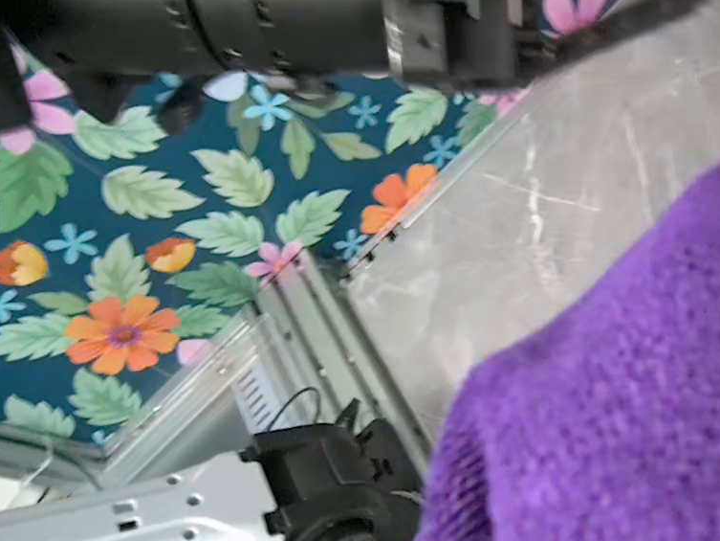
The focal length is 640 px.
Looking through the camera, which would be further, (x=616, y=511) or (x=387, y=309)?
(x=387, y=309)

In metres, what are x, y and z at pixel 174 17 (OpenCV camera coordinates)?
(-0.044, -0.062, 0.208)

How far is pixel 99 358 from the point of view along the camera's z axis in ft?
2.388

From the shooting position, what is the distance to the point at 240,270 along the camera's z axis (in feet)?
2.366

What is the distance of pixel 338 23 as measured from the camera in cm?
20.0

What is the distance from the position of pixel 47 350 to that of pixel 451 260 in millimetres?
371

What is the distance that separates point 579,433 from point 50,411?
0.758 metres

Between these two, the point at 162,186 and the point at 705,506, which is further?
the point at 162,186

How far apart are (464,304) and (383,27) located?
39.4 cm

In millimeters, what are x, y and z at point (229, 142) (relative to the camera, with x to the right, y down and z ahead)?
(-100, -101, 646)

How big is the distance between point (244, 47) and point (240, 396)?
520mm

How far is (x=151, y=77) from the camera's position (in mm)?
232

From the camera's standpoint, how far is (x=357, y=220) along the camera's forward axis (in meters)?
0.729

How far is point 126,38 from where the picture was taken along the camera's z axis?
21.5cm

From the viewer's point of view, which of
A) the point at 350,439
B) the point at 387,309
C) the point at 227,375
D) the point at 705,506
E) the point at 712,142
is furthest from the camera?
the point at 227,375

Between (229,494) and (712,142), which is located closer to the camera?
(229,494)

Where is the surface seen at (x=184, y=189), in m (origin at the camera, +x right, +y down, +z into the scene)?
(-0.138, -0.062, 0.658)

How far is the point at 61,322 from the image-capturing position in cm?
69.6

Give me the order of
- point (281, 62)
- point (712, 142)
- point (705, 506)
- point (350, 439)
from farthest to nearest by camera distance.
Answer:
point (712, 142)
point (350, 439)
point (281, 62)
point (705, 506)

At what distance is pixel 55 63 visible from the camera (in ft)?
0.746

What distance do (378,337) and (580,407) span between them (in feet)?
1.851

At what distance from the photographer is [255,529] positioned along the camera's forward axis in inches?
14.60

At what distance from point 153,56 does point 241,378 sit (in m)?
0.513
